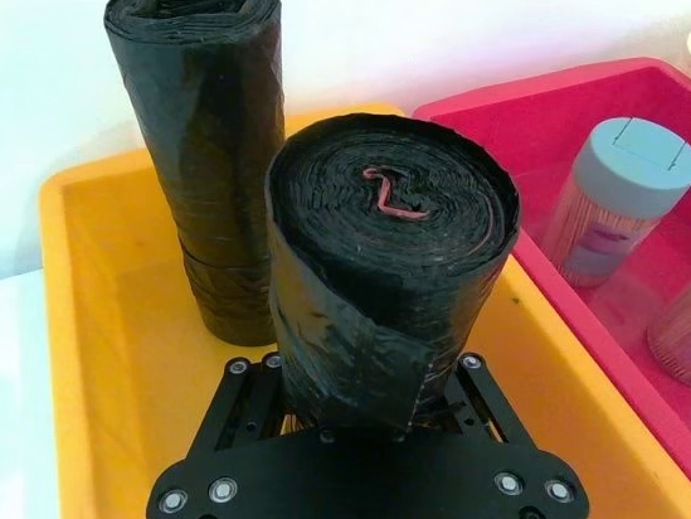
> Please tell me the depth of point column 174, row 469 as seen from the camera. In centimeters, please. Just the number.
10.3
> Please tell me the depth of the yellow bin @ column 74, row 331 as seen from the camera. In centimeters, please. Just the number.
17.4
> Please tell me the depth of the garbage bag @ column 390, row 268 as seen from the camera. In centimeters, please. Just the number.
8.3
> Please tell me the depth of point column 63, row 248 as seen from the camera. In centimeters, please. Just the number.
19.6
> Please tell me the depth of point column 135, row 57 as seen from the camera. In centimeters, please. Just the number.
12.6
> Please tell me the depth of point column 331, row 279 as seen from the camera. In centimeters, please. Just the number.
8.6
